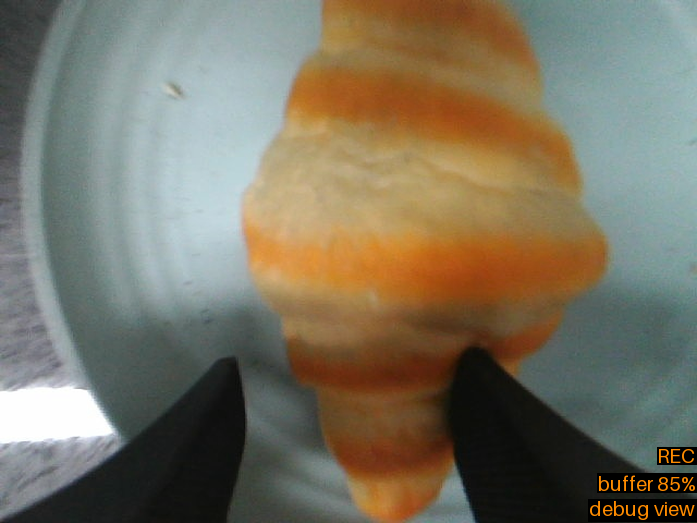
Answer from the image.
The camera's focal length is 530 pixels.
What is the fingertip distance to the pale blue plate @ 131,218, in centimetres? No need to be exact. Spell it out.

eight centimetres

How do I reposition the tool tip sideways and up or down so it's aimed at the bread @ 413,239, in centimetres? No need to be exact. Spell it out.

one centimetre to the right / four centimetres up

